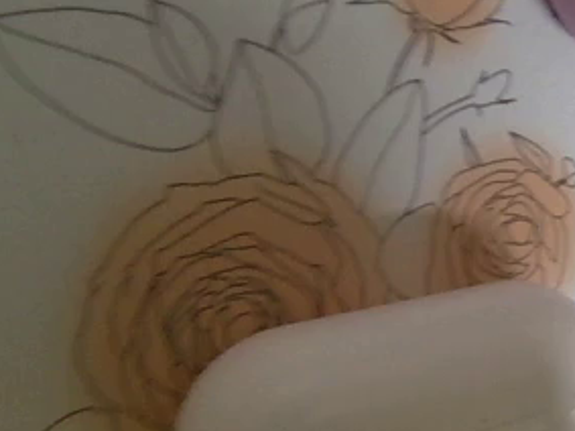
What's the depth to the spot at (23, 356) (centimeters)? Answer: 9.2 centimeters.
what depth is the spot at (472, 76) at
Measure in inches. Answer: 4.4 inches.
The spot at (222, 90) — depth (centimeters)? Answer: 9.8 centimeters.
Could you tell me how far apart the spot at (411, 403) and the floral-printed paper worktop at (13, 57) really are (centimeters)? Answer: 5.6 centimeters.
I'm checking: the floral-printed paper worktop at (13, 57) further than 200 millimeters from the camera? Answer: No.
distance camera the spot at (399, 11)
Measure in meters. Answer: 0.106 meters.
